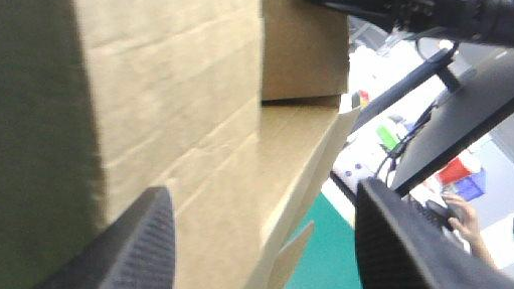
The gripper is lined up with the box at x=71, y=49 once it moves 3.8 cm left and 4.5 cm up.
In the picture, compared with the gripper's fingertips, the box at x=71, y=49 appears higher.
